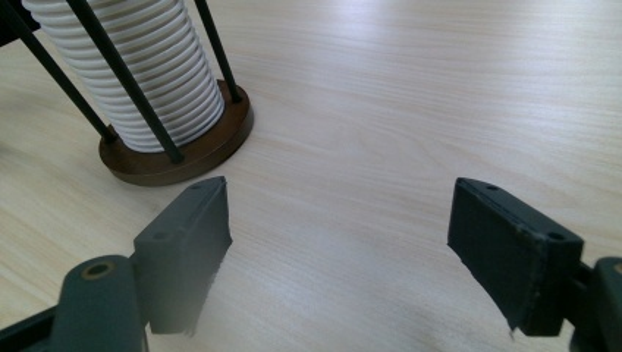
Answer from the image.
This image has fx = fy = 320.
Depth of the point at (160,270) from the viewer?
about 66 mm
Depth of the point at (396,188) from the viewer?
about 171 mm
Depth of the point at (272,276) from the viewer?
about 148 mm
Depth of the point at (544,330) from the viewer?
about 68 mm
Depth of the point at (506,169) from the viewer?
about 170 mm
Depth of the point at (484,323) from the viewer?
about 123 mm
